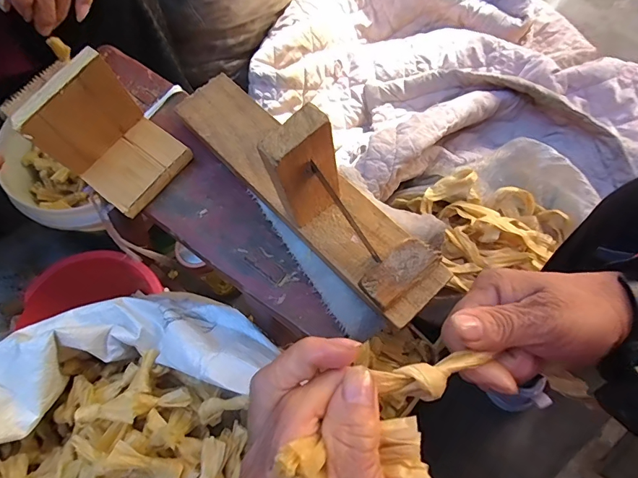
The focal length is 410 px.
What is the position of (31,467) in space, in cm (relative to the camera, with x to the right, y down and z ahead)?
(-25.0, 19.9, 35.5)

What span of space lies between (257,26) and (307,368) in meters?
0.814

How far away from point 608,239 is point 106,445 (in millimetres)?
437

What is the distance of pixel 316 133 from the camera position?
0.240 m

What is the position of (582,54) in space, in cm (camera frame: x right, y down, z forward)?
(52.7, -37.1, 83.6)

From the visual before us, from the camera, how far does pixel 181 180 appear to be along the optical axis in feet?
1.224

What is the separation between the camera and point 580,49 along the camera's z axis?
855mm

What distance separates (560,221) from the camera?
25.82 inches

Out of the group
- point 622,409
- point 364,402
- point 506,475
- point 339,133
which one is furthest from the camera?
point 339,133

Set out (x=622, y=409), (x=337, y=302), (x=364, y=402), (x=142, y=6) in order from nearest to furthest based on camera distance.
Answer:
(x=364, y=402), (x=622, y=409), (x=337, y=302), (x=142, y=6)

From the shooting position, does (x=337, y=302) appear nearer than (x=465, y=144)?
Yes

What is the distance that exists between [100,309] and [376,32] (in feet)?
2.790

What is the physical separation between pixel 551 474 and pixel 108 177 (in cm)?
72.1

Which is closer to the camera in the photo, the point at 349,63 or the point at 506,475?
the point at 506,475

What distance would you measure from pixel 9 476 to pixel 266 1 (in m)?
0.800

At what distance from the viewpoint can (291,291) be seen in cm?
32.9

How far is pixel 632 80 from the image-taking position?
744mm

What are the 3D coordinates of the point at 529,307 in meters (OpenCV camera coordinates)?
(0.113, 0.037, 0.223)

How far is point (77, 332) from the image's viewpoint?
350mm

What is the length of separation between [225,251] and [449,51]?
70.5cm

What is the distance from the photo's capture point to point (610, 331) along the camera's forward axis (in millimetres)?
225

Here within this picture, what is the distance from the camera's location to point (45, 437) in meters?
0.384
